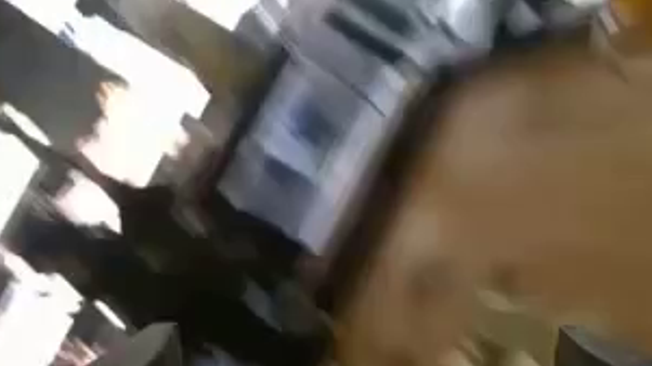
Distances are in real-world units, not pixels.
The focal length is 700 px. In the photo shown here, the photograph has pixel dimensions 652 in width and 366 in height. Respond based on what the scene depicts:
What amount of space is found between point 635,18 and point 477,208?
27.5 cm

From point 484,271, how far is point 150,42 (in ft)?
8.77

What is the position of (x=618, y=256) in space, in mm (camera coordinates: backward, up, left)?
(-420, -44, -173)

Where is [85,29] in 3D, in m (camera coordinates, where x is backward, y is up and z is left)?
(-2.935, 0.632, 0.995)

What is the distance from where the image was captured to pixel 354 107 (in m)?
2.95

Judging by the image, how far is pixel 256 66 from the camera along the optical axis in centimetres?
282.7

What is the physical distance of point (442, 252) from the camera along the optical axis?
24.44 inches

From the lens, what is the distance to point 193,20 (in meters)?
3.00

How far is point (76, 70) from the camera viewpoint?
2.92m

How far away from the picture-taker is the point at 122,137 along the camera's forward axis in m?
2.94

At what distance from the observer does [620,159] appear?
1.532 ft

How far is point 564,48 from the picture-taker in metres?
0.62

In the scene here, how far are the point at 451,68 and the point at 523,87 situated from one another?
161mm

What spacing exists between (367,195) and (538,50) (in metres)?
0.25

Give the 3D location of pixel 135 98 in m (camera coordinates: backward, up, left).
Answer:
(-2.957, 0.349, 0.797)

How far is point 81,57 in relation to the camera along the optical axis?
292.4 cm

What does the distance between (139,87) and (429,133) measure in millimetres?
2372

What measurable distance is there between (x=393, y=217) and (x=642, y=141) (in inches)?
13.27
